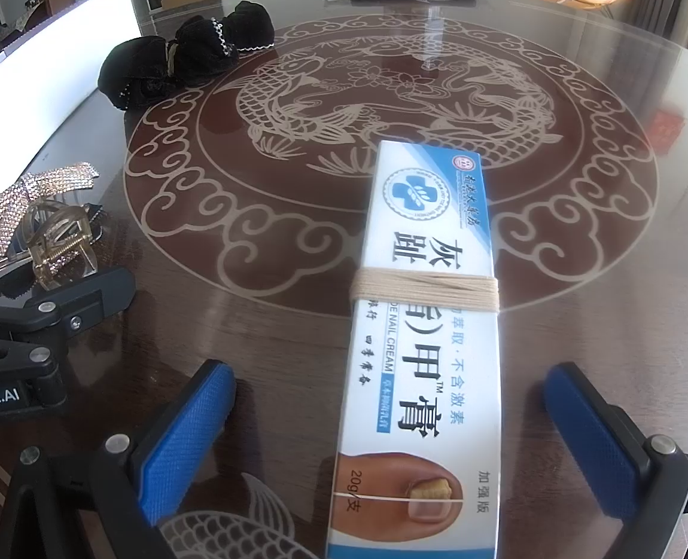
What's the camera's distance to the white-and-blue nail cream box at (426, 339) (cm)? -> About 9.6 cm.
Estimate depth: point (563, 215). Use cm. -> About 14.7 cm.
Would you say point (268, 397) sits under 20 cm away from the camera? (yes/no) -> Yes.
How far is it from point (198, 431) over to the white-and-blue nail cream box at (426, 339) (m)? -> About 0.068 m.
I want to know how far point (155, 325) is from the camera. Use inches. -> About 5.4 in.
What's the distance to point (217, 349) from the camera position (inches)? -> About 5.1 in.
